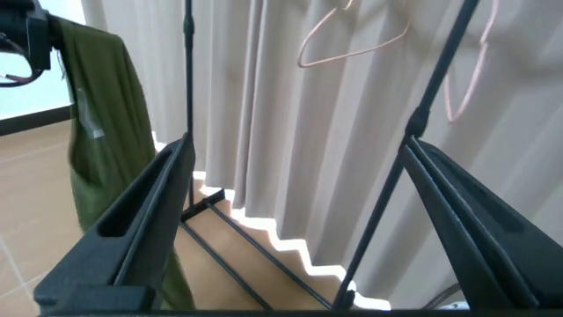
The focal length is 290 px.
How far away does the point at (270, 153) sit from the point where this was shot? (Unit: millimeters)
The depth is 1013 mm.
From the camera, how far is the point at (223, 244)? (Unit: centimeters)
112.4 cm from the camera.
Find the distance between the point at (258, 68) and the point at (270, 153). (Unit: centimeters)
roughly 30.4 cm
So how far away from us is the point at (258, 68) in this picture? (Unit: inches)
33.1 in, roughly.
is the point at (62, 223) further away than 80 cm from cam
yep
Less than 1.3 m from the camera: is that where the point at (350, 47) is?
yep
